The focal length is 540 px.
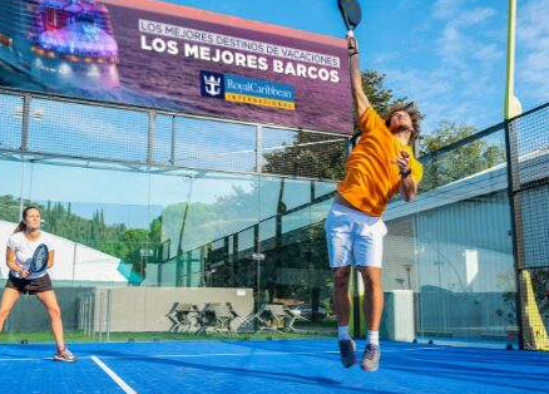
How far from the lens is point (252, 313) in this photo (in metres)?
10.4

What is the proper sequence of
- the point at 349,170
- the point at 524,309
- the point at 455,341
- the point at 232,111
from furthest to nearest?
the point at 232,111
the point at 455,341
the point at 524,309
the point at 349,170

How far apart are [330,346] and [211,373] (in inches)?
161

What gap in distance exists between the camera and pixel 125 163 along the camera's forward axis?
9881 millimetres

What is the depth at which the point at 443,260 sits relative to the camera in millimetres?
9332

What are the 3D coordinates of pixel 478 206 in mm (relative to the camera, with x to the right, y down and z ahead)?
(3142, 152, 8599)

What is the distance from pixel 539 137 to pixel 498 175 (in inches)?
35.8

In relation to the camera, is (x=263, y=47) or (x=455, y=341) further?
(x=263, y=47)

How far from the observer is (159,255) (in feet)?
32.2

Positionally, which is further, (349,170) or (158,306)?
(158,306)

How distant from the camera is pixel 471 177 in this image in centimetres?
882

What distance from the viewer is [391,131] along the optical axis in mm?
4054

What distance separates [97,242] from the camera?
9404 mm

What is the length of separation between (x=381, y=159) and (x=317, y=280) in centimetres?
736

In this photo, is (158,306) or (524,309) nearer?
(524,309)

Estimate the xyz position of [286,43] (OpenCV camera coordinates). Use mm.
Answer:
(234, -3151, 11312)

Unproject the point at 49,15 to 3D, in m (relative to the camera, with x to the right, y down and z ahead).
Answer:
(-3.93, -3.16, 9.37)

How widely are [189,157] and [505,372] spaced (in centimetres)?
720

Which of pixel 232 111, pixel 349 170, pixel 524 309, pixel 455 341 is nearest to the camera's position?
pixel 349 170

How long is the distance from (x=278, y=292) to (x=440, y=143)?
19.6 m

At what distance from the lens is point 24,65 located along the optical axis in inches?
358

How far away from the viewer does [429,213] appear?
9.56 m

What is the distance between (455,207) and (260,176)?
3.84 meters
